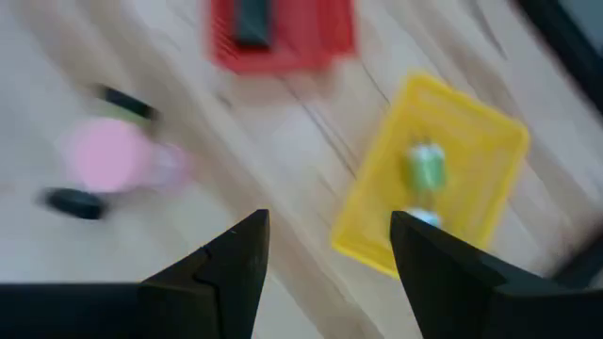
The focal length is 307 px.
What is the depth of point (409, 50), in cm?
30.1
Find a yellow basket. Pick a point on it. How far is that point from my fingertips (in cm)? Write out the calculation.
Where the fingertips would meet: at (331, 222), depth ~ 10.9 cm
Yellow basket: at (489, 141), depth ~ 26.7 cm
Forward = object depth - fingertip depth = 26.7 - 10.9 = 15.8 cm
Right of the fingertips ~ 15.5 cm
Down from the fingertips ~ -4.4 cm
Straight-line distance = sqrt(forward**2 + right**2 + down**2) = sqrt(15.8**2 + 15.5**2 + (-4.4)**2) = 22.6 cm
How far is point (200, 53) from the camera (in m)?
0.284
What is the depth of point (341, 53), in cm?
24.9
